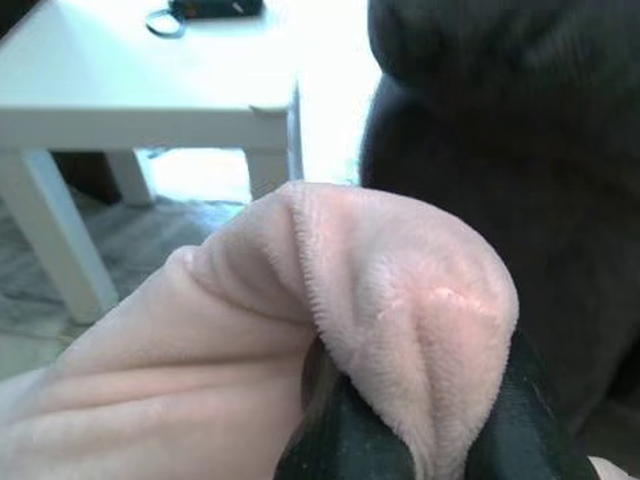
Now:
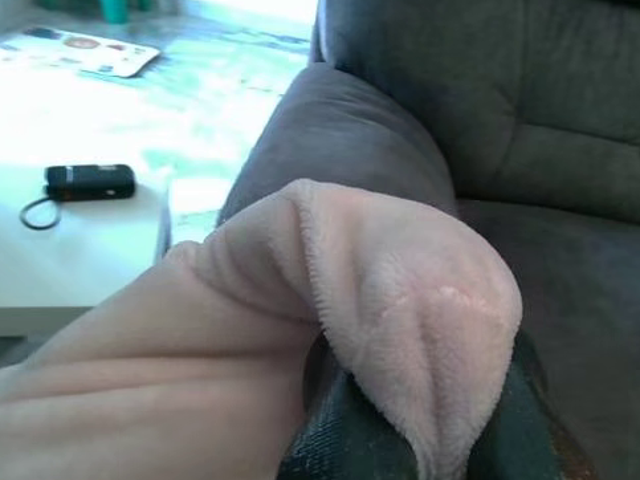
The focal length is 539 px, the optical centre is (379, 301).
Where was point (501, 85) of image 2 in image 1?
out of view
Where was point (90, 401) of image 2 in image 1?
moved
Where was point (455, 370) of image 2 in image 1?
moved
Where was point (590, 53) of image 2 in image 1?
out of view
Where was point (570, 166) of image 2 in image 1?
out of view
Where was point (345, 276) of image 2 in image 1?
moved
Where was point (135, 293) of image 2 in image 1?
moved
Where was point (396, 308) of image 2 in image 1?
moved
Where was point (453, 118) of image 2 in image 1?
out of view
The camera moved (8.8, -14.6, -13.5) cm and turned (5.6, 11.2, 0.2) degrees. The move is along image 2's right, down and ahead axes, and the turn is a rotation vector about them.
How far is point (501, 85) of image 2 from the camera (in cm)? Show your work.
Same point in image 1: out of view, so can't triangulate
Depth by eye ≈ 80.3 cm
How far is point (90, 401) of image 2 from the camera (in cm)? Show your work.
Same point in image 1: it moved, so can't triangulate
Depth by eye ≈ 10.4 cm
